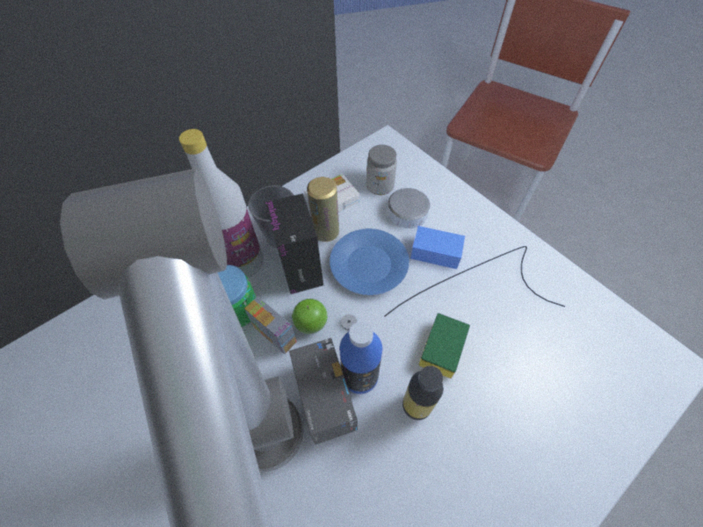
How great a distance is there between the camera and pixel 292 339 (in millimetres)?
675

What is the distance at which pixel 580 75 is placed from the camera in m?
1.616

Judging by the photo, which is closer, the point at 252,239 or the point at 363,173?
the point at 252,239

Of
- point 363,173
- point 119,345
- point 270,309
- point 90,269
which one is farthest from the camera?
point 363,173

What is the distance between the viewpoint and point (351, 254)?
0.791 metres

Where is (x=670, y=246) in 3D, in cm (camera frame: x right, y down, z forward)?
(148.3, -8.0, 189.9)

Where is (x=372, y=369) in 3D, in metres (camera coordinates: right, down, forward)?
(0.028, 0.145, 0.560)

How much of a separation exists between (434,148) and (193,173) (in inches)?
84.12

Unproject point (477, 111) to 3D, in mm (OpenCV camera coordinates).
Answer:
(530, -638, 1721)

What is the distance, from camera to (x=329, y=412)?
562 mm

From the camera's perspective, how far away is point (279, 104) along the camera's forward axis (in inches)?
39.94

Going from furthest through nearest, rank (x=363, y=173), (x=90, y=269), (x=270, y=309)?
(x=363, y=173)
(x=270, y=309)
(x=90, y=269)

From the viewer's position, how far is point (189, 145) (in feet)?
1.734

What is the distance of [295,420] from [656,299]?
1.809m

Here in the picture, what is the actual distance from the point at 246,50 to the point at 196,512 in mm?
869

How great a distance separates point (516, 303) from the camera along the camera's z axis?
0.735 metres

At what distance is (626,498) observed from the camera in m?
1.357

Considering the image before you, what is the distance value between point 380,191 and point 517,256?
0.300 m

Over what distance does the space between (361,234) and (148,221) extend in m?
0.557

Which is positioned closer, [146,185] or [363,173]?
[146,185]

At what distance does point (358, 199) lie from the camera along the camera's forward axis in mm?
858

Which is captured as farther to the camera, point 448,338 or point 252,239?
point 252,239

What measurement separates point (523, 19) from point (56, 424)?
1888 mm
